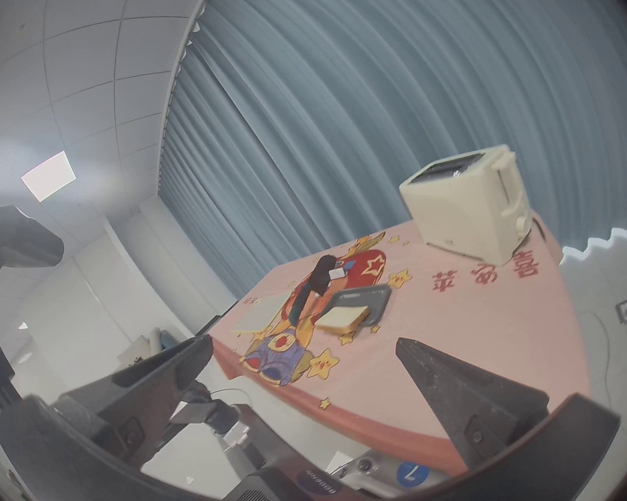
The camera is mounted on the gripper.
**Question:** Along the viewing direction, how far away is the point at (259, 341)? (in inches) Return JSON.
**Answer:** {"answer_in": 21.0}

**Question:** Find which of the point at (253, 319) and the point at (326, 245) lies farther from the camera. Return JSON.
**Answer:** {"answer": "point at (326, 245)"}

**Question:** how much further back is the point at (227, 132) compared to the point at (385, 138)
(in inches) Return JSON.
**Answer:** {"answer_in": 20.2}

**Question:** I want to know how far the point at (265, 84) is from the camera. (in inches) Return JSON.
**Answer:** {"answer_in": 40.8}

**Question:** Say the depth of the point at (285, 270). (in inches) Return JSON.
**Answer:** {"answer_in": 40.1}

